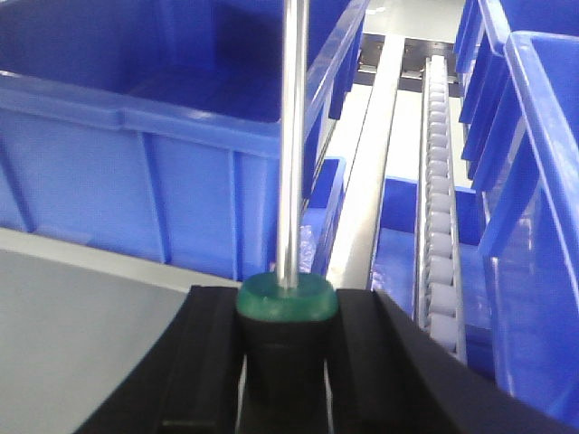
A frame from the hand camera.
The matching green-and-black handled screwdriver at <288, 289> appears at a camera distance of 0.11 m.
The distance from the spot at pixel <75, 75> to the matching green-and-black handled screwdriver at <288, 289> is 0.56 m.
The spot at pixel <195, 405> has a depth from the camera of 0.07 m.
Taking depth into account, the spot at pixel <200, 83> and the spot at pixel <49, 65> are 0.25 m apart.
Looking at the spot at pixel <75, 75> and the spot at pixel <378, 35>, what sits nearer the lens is the spot at pixel <75, 75>.
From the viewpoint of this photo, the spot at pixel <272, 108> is 0.68 m away.
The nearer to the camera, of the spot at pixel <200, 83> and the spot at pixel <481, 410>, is the spot at pixel <481, 410>.
